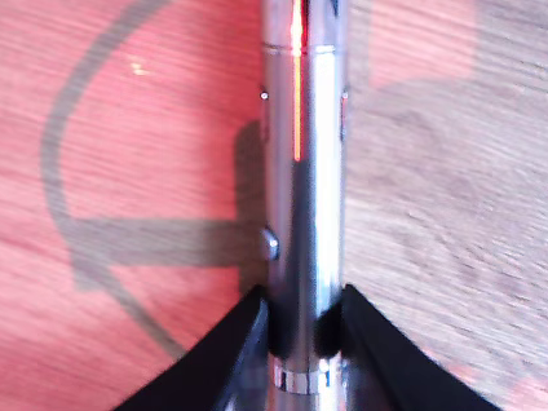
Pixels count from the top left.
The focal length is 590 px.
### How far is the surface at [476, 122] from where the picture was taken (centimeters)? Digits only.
12.8

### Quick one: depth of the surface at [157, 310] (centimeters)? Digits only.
15.1

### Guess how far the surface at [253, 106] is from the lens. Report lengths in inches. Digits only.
5.1

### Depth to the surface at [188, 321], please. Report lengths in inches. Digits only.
5.9

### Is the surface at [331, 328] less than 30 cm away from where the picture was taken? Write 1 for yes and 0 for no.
1

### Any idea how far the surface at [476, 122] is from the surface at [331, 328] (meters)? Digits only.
0.055

